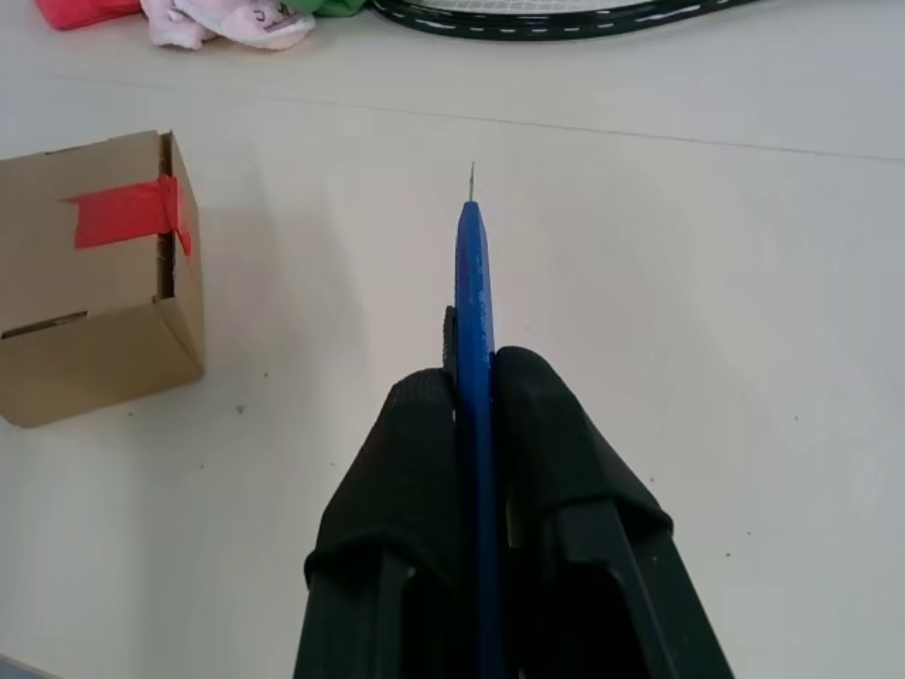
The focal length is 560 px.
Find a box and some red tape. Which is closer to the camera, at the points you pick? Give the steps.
Box: pixel (102, 314), depth: about 23.7 cm
Red tape: pixel (136, 211), depth: about 27.5 cm
Compare the depths: 23.7 < 27.5
Closer: box
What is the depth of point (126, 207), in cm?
27.8
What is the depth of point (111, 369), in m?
0.26
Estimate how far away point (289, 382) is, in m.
0.28
